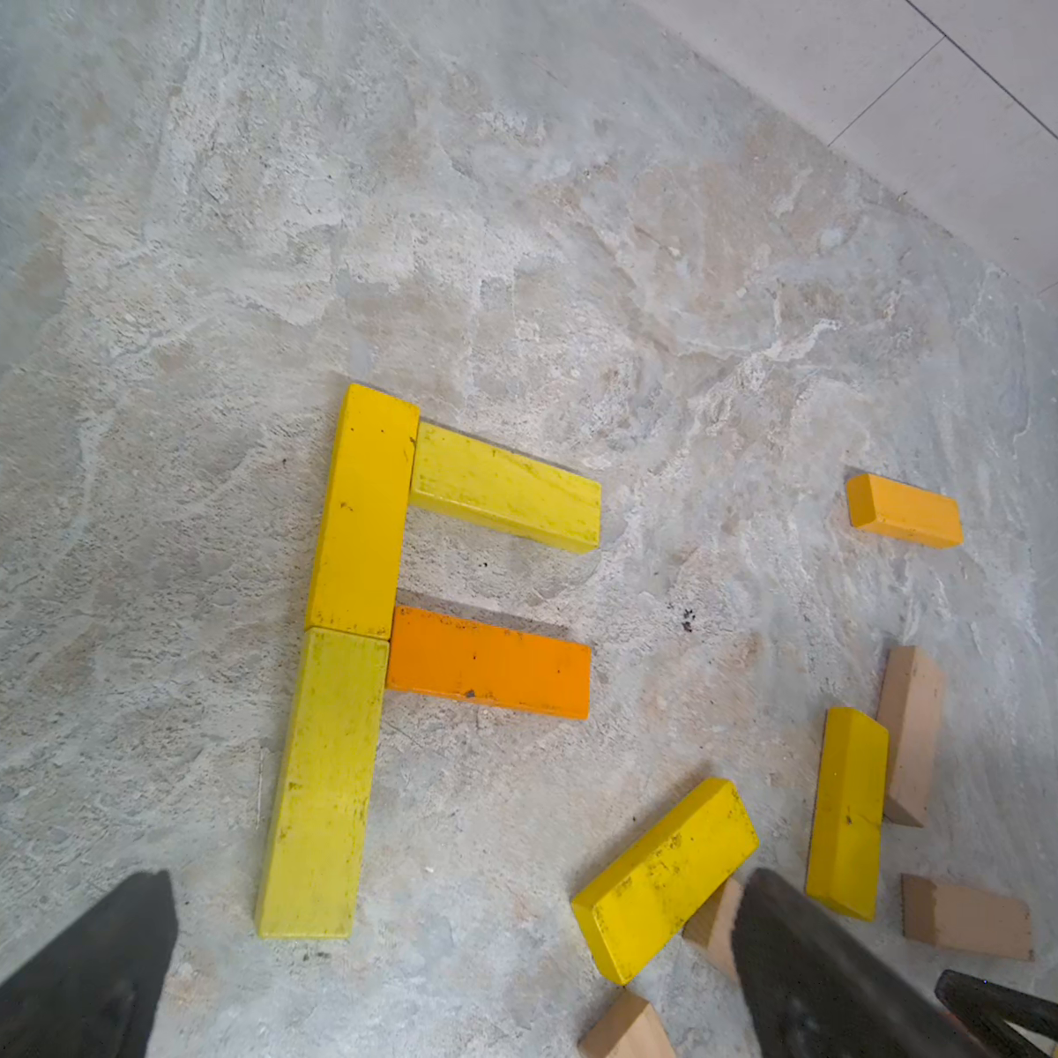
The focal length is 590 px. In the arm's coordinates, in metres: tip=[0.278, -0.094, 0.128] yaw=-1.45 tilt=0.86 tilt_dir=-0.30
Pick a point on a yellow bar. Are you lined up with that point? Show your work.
Yellow bar: pixel (309, 890)
Spot straight below the gripper: (315, 823)
Offset right in the picture ≈ 0.000 m
Offset up in the picture ≈ -0.017 m
Picture right, in the arm's axes = (cos(yaw), sin(yaw)) = (cos(-1.45), sin(-1.45)) = (0.121, -0.993)
Picture up, in the arm's axes = (-sin(yaw), cos(yaw)) = (0.993, 0.121)
Move = offset right × picture right + offset up × picture up = 0.000 × (0.121, -0.993) + (-0.017) × (0.993, 0.121) = (-0.017, -0.002) m
Goal = tip + move = (0.278, -0.094) + (-0.017, -0.002) = (0.261, -0.096) m
Length of the move = √((-0.017)² + (-0.002)²) = 0.017 m
Lined up (within 0.02 m)? 0.017 < 0.02, so yes
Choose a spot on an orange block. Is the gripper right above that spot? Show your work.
Orange block: pixel (450, 659)
Spot straight below the gripper: (315, 823)
Offset right in the picture ≈ 0.045 m
Offset up in the picture ≈ 0.049 m
Picture right, in the arm's axes = (cos(yaw), sin(yaw)) = (cos(-1.45), sin(-1.45)) = (0.121, -0.993)
Picture up, in the arm's axes = (-sin(yaw), cos(yaw)) = (0.993, 0.121)
Move = offset right × picture right + offset up × picture up = 0.045 × (0.121, -0.993) + 0.049 × (0.993, 0.121) = (0.054, -0.039) m
Goal = tip + move = (0.278, -0.094) + (0.054, -0.039) = (0.332, -0.133) m
Length of the move = √(0.054² + (-0.039)²) = 0.067 m
Lined up (within 0.02 m)? 0.067 ≥ 0.02, so no
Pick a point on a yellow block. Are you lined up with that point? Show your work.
Yellow block: pixel (632, 909)
Spot straight below the gripper: (315, 823)
Offset right in the picture ≈ 0.121 m
Offset up in the picture ≈ -0.034 m
Picture right, in the arm's axes = (cos(yaw), sin(yaw)) = (cos(-1.45), sin(-1.45)) = (0.121, -0.993)
Picture up, in the arm's axes = (-sin(yaw), cos(yaw)) = (0.993, 0.121)
Move = offset right × picture right + offset up × picture up = 0.121 × (0.121, -0.993) + (-0.034) × (0.993, 0.121) = (-0.019, -0.124) m
Goal = tip + move = (0.278, -0.094) + (-0.019, -0.124) = (0.259, -0.218) m
Length of the move = √((-0.019)² + (-0.124)²) = 0.125 m
Lined up (within 0.02 m)? 0.125 ≥ 0.02, so no
